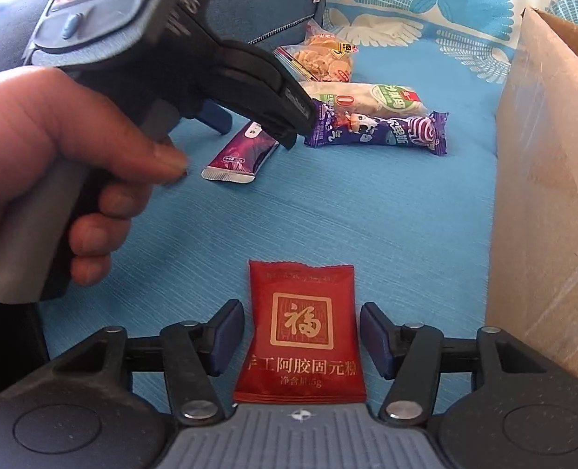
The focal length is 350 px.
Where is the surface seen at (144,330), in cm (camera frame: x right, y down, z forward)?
(-7.6, 5.1, 16.6)

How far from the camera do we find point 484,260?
0.628 ft

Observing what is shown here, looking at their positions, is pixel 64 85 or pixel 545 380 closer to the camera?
pixel 545 380

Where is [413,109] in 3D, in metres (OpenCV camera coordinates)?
(0.107, -0.107, 0.271)

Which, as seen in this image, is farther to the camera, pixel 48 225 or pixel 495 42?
pixel 495 42

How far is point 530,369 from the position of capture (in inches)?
2.52

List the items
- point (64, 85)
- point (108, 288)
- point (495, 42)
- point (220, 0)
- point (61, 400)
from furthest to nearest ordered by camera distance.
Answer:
1. point (495, 42)
2. point (220, 0)
3. point (108, 288)
4. point (64, 85)
5. point (61, 400)

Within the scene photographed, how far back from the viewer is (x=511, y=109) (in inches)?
9.06

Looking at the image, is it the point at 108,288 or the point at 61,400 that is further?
the point at 108,288

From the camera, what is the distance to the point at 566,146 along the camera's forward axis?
0.342 feet

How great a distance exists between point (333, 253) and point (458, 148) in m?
0.165

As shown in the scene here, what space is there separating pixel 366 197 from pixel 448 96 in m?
0.205

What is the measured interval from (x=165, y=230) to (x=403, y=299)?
0.151 meters

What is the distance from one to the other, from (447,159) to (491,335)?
213mm

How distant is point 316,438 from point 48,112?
4.42 inches

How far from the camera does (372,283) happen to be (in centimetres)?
18.4

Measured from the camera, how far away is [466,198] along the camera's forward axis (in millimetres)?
229

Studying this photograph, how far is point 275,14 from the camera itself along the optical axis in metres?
0.401

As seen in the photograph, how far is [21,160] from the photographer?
82 mm

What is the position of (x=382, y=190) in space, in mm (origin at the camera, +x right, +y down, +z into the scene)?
(65, -31, 235)

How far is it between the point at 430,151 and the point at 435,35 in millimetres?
349

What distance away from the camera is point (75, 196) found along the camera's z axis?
11.4 cm

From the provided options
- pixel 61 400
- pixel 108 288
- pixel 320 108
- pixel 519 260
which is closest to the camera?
pixel 61 400
